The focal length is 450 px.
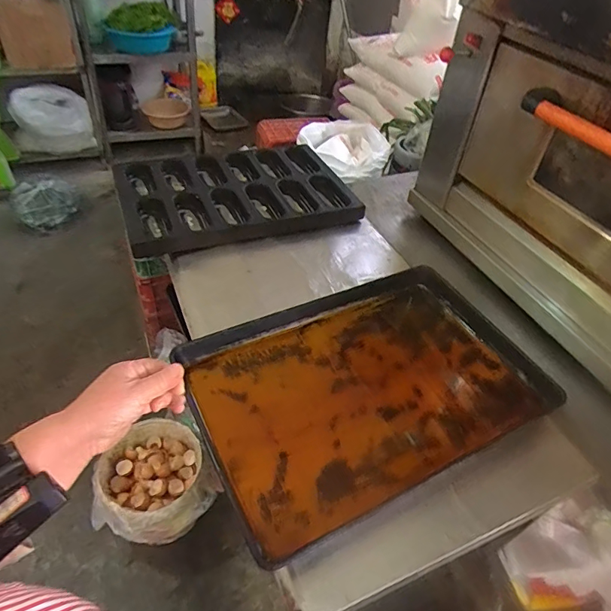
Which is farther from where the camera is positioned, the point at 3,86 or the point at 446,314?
the point at 3,86

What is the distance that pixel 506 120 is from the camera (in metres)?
1.003

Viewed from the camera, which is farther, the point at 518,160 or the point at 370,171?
the point at 370,171

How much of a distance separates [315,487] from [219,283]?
511 mm

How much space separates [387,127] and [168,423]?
165.4 cm

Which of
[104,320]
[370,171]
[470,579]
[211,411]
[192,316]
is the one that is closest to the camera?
[211,411]

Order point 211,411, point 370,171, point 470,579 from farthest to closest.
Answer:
1. point 370,171
2. point 470,579
3. point 211,411

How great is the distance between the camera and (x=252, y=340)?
34.58 inches

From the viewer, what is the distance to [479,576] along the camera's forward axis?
1150mm

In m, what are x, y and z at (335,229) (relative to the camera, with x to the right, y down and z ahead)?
(0.080, -0.205, 1.209)

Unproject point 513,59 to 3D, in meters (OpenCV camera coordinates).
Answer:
(0.439, -0.520, 0.950)

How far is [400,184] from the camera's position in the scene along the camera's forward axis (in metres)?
1.526

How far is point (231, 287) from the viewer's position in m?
1.023

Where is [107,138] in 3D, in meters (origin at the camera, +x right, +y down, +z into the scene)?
(-1.132, -0.959, 2.578)

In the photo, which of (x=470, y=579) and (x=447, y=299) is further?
(x=470, y=579)

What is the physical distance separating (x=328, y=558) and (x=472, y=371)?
1.449 ft

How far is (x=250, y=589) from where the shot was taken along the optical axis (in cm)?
122.5

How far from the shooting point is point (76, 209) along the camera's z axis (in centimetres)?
213.3

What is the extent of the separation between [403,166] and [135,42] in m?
1.707

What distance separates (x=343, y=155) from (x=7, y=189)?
1629mm

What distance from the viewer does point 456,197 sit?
121.9 cm

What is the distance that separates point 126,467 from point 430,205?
3.653 feet

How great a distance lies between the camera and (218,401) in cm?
76.8
